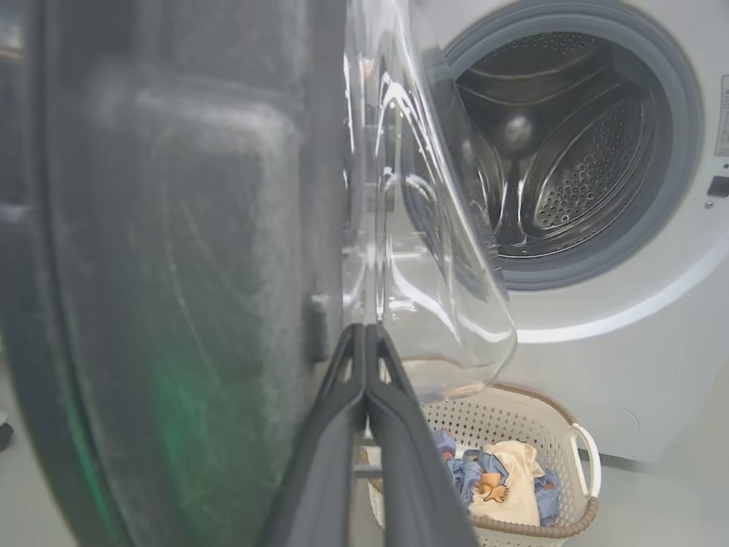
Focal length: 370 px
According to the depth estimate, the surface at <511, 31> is 0.393 m from the camera.
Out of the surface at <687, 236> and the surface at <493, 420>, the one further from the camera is the surface at <493, 420>.
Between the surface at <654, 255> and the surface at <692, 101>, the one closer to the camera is the surface at <692, 101>.
